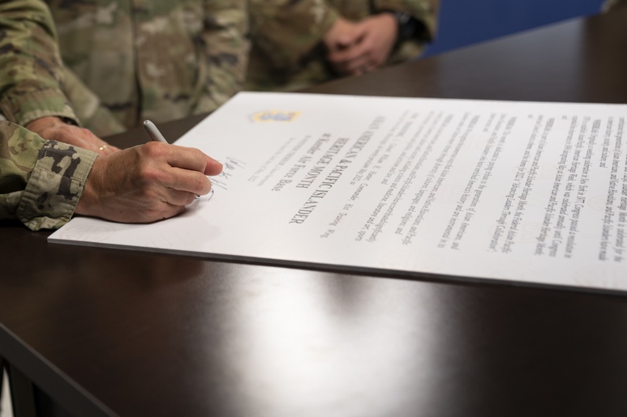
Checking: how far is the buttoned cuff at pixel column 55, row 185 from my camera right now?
114.2 centimetres
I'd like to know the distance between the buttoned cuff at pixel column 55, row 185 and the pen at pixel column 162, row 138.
11.1 centimetres
